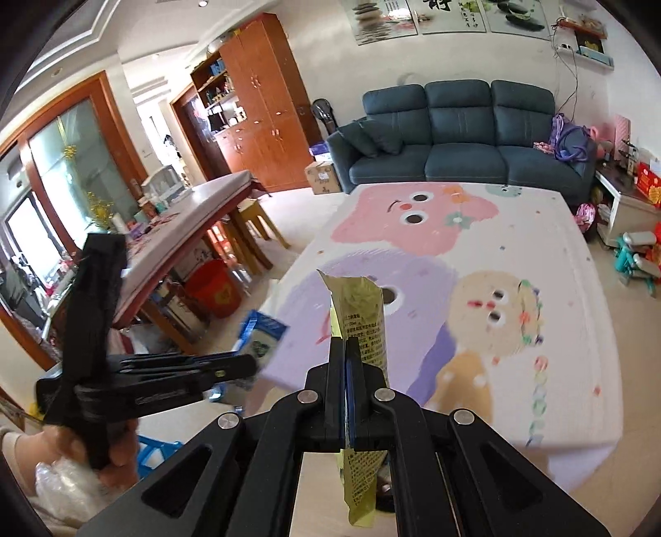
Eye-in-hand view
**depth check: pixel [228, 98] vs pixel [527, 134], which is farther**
pixel [228, 98]

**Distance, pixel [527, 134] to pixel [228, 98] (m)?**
3.54

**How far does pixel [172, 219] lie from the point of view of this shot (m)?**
1.13

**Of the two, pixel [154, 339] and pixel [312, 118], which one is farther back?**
pixel [312, 118]

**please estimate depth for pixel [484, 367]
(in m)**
0.26

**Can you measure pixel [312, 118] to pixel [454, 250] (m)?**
2.82

